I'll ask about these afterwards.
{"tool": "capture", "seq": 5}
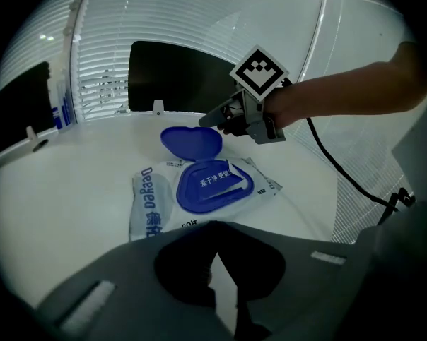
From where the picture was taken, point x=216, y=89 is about 0.37 metres away.
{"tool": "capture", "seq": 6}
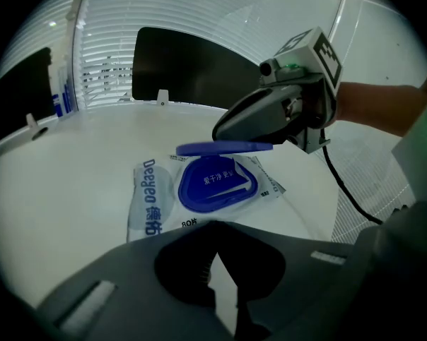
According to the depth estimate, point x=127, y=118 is 0.21 metres from the camera.
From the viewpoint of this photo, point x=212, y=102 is 0.40 metres away.
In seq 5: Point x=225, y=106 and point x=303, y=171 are 0.39 metres apart.
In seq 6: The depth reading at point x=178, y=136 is 0.22 metres.
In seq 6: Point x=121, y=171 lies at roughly 0.13 metres from the camera.
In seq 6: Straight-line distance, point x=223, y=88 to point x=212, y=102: 0.08 metres.
